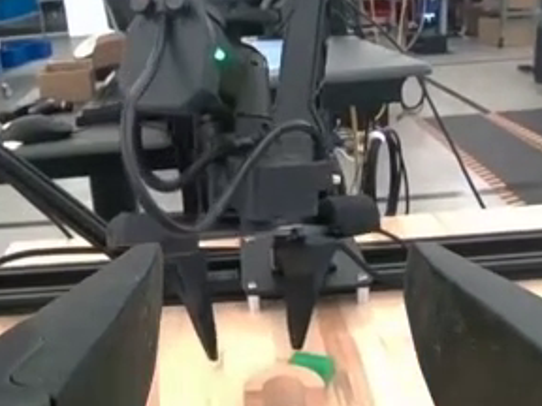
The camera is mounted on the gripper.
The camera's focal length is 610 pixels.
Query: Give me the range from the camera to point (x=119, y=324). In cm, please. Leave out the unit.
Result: 7.7
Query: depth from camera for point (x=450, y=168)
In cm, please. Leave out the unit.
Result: 343.2
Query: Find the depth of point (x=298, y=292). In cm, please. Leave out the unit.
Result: 44.7
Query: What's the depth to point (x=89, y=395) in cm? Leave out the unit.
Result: 6.8
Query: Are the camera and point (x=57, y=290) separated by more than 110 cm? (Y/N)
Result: N.
